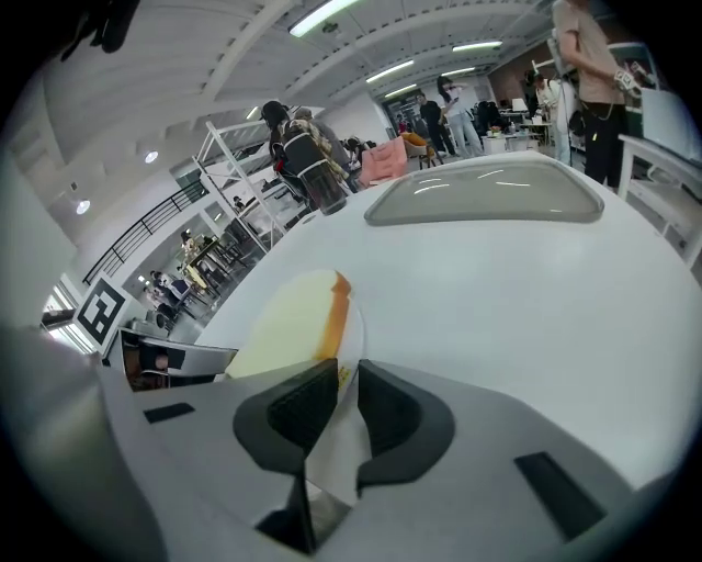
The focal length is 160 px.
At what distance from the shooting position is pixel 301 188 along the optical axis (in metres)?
1.11

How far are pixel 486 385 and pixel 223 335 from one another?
0.38 meters

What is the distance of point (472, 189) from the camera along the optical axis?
0.21 meters

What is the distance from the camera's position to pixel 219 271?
10.415ft

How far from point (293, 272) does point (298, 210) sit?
1972 mm

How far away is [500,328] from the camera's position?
8.6 cm

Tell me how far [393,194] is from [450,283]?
0.28 m

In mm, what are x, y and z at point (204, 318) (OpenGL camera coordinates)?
(-2283, -649, -2049)

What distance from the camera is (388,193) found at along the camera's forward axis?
0.34m

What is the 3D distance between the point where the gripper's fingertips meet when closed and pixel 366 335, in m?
0.04

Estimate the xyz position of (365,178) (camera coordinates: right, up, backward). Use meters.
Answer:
(0.192, 1.290, -1.973)

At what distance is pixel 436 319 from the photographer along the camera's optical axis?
116 mm

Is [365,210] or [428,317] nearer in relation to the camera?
[428,317]

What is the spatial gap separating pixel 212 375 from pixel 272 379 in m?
0.12

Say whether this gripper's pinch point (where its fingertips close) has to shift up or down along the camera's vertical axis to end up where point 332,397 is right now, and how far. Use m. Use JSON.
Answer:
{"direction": "down", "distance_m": 0.023}

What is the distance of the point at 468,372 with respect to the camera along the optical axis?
0.264 feet

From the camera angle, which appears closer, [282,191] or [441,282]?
[441,282]

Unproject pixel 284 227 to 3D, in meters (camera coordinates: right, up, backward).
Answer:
(-0.794, 0.592, -1.863)

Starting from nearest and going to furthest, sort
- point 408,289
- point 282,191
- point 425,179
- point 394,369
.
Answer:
point 394,369, point 408,289, point 425,179, point 282,191

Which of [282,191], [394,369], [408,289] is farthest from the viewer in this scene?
[282,191]

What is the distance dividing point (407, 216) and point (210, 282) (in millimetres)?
3088

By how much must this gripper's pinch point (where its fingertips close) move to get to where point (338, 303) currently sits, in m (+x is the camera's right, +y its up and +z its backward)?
(-0.003, 0.032, -0.027)

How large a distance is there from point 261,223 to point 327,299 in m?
2.18

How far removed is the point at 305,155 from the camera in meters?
0.36

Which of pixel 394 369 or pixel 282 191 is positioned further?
pixel 282 191

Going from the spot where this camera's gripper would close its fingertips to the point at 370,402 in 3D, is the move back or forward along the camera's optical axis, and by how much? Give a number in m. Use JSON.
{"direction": "back", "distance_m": 0.024}

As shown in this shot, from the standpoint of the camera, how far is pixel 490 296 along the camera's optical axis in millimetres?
104
